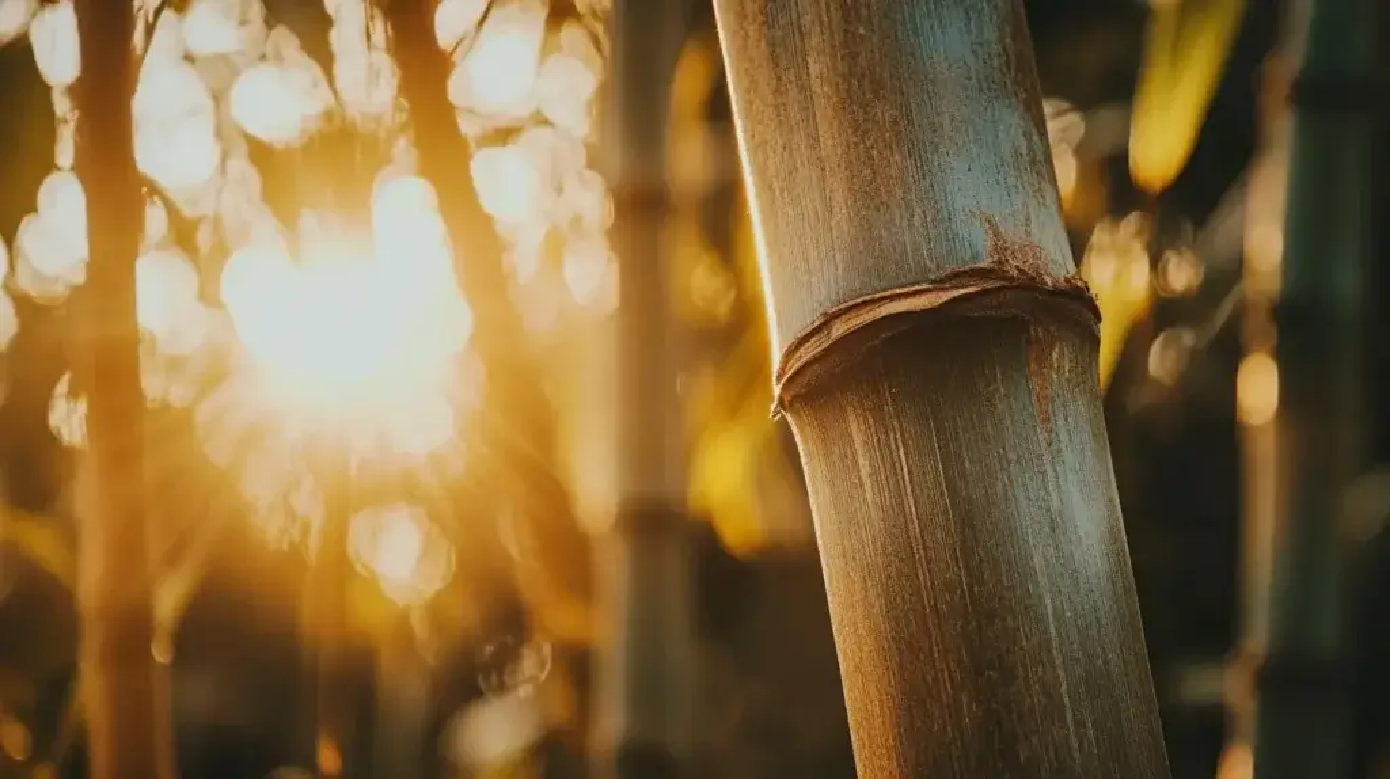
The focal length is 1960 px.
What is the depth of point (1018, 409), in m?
0.576
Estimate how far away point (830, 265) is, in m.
0.584
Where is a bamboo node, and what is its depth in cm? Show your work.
Location: (944, 295)
Endpoints: (779, 356), (1075, 273)
Size in pixels = √((1075 - 779)² + (356 - 273)²) = 307 px
Real size ≈ 9.0 cm
Distance = focal length × real size / size in pixels = 1960 × 9.0 / 307 = 57.5 cm
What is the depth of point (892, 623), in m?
0.575
